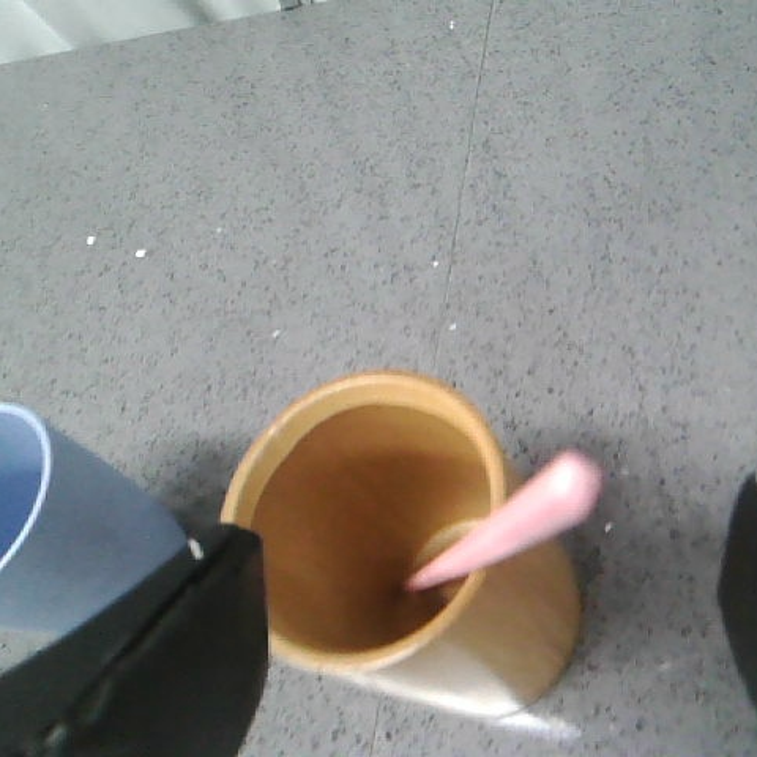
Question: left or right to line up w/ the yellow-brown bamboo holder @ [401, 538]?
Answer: Going by the photo, left.

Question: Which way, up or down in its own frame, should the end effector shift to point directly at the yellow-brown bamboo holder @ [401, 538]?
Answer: The gripper should go down.

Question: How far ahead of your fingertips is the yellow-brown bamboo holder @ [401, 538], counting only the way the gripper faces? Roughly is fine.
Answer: 6 inches or so.

